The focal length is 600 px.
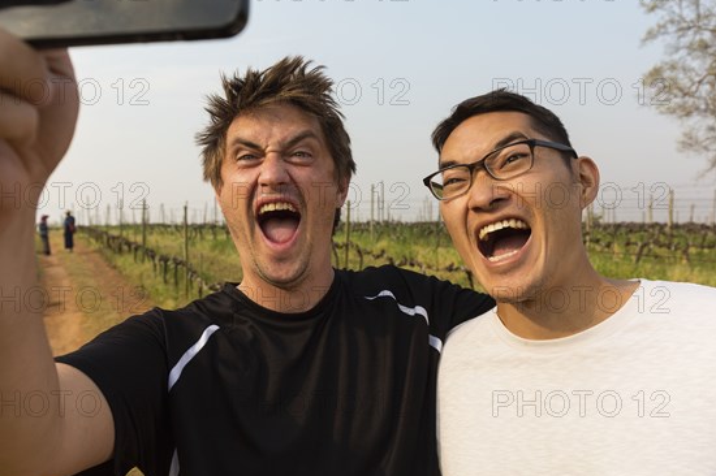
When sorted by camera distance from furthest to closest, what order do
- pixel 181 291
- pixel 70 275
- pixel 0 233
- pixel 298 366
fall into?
pixel 70 275 → pixel 181 291 → pixel 298 366 → pixel 0 233

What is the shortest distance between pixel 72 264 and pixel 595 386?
27.7 meters

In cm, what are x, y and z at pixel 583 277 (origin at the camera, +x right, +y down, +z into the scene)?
(80, 14, 213)

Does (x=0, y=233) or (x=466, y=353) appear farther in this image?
(x=466, y=353)

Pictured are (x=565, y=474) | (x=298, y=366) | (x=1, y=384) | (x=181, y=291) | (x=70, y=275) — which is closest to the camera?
(x=1, y=384)

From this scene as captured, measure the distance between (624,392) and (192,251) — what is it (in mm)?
24776

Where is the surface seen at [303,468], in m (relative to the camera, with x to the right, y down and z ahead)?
(-0.16, 0.70, 1.84)

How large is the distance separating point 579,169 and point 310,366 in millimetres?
1291

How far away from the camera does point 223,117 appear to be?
272 cm

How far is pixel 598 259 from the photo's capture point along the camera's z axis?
17.8 meters

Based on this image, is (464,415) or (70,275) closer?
(464,415)

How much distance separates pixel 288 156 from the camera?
257 centimetres

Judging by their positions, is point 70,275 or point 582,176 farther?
point 70,275

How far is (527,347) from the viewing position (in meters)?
1.98

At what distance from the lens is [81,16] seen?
0.72 meters

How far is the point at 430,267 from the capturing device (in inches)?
616

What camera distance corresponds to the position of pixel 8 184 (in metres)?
0.89

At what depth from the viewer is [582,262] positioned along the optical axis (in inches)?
85.5

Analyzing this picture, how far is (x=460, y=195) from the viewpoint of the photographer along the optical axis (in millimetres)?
2230

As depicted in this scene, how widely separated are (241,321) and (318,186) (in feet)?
2.35

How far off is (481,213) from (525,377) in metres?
0.61

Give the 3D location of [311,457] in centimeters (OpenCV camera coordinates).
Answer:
(-14, 68, 186)

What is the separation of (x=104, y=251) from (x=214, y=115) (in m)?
30.1
